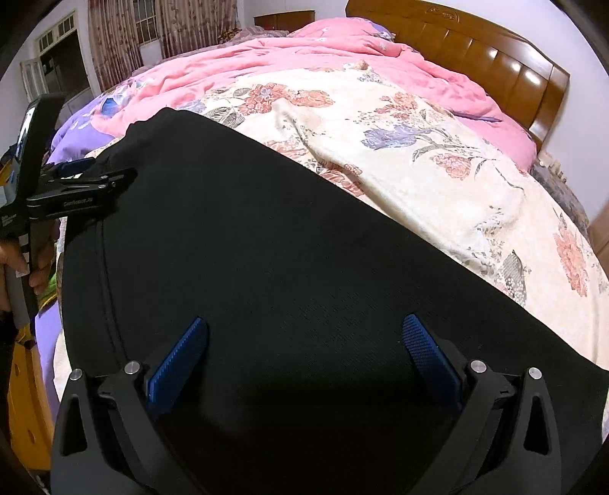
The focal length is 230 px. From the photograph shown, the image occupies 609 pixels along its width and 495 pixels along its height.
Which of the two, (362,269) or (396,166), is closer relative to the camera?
(362,269)

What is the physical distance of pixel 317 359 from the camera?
10.2 cm

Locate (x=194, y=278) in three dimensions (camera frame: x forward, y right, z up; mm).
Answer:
(124, -63, -14)

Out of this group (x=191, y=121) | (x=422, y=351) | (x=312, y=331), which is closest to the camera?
(x=422, y=351)

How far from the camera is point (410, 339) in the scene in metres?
0.10

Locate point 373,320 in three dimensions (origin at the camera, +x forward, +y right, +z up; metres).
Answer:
(0.110, 0.033, -0.033)

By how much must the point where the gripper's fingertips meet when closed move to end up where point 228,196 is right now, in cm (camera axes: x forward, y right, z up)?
(2.3, -5.3, 7.5)

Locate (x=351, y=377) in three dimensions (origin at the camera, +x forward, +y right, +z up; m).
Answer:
(0.097, 0.021, -0.057)

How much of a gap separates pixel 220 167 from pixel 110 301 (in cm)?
12.8

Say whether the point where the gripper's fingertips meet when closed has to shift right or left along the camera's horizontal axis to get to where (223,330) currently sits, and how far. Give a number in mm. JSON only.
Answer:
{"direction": "left", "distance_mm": 42}

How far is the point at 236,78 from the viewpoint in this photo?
47.6 centimetres

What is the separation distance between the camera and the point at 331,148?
8.24 inches

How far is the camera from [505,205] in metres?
0.18

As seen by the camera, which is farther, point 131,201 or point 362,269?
point 131,201

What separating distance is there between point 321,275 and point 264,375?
0.06m

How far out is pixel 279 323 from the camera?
0.364 ft

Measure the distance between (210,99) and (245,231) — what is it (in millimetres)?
285

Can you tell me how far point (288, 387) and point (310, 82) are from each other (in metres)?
0.41

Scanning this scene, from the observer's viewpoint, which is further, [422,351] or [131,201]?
[131,201]

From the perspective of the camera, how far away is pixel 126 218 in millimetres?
153

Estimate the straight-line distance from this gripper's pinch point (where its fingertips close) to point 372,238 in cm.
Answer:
5.8

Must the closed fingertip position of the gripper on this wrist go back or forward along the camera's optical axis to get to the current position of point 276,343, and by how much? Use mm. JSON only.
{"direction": "back", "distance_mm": 23}

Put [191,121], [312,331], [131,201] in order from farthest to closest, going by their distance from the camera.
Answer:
[191,121], [131,201], [312,331]

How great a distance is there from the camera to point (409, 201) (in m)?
0.17

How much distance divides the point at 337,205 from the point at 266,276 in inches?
2.36

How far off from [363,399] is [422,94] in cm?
76.8

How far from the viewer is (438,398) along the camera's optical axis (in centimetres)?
6.6
